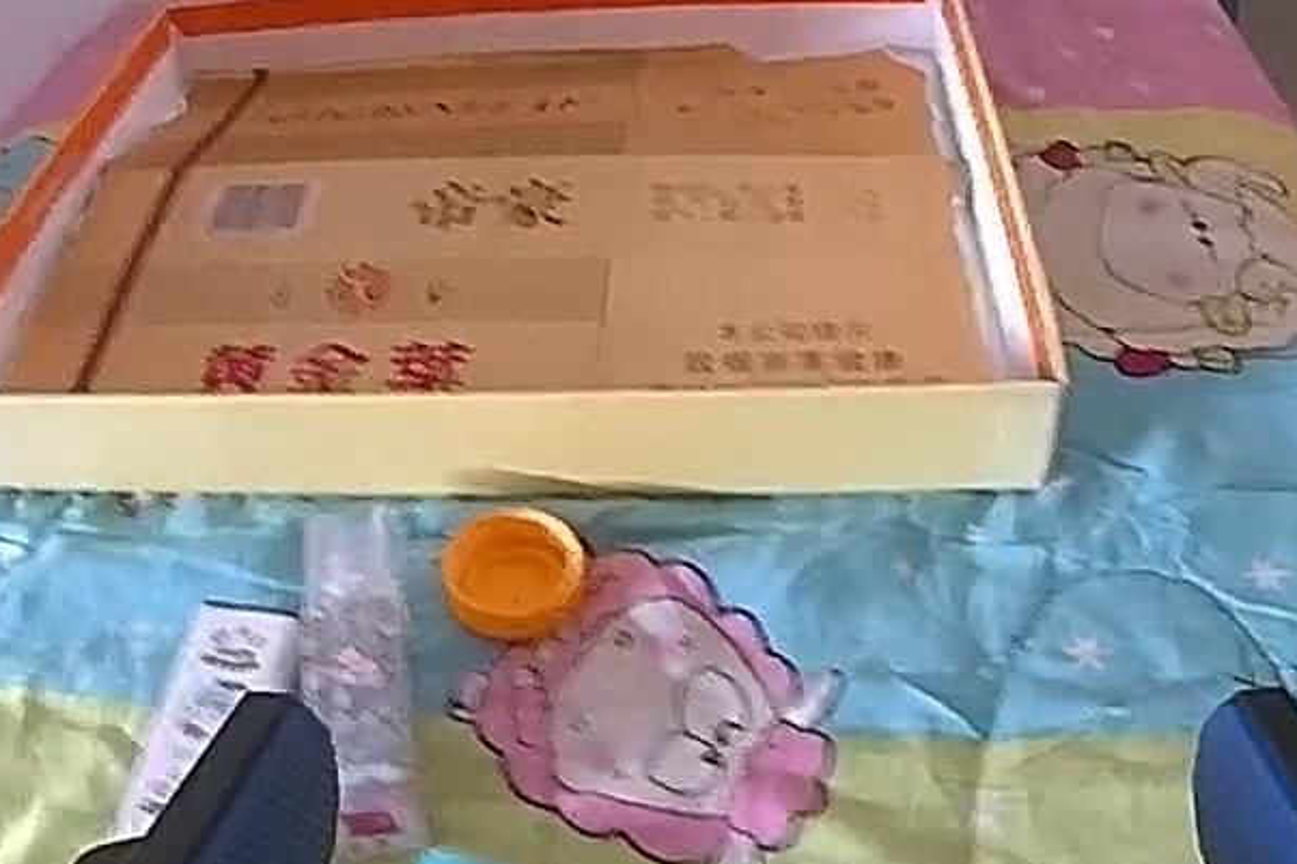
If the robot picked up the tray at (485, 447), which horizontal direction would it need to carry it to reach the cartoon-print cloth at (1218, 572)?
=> Right.
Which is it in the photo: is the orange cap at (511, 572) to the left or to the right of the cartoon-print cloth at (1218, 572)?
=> Left.
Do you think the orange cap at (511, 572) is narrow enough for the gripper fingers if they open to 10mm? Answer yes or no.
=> No.
